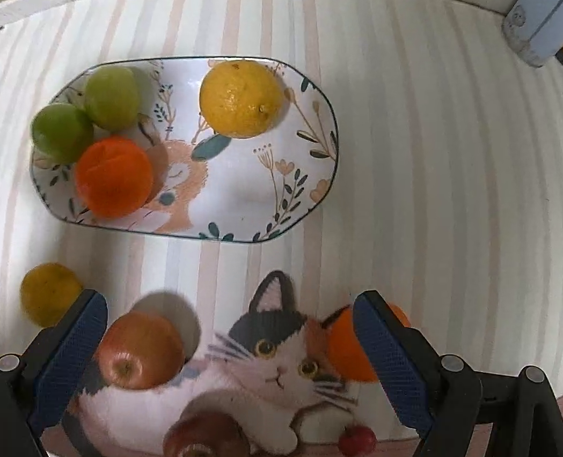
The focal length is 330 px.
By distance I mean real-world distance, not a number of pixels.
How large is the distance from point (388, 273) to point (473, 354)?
0.404 feet

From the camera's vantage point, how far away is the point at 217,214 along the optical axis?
0.257 m

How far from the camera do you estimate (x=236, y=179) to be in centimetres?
26.5

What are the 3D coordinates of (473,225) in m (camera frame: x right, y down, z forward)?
(0.180, 0.000, 0.272)

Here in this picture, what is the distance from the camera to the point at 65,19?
0.295 m

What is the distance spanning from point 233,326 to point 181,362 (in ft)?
0.168

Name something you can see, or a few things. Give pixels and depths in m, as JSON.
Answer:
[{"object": "oval flowered plate", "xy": [246, 191], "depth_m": 0.264}, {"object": "lemon", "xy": [241, 97], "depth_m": 0.214}, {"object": "cat-print mat", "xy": [284, 373], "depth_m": 0.254}, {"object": "darker apple", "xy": [204, 447], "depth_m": 0.194}, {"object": "red-yellow apple", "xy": [141, 351], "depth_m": 0.199}]

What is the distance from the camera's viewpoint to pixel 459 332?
26.0 cm

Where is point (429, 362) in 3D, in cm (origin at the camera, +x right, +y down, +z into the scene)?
(3.9, 3.5, 7.6)

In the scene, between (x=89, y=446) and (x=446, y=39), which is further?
(x=446, y=39)

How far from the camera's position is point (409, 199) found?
27.4 centimetres

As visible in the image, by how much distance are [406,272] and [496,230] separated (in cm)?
10.8

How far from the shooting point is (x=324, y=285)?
26.4 cm

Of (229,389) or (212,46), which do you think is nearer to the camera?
(229,389)

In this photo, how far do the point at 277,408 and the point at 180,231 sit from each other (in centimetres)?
16.7

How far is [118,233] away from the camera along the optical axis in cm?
26.5

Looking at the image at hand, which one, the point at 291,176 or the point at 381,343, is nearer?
the point at 381,343

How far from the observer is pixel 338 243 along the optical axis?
26.8 cm
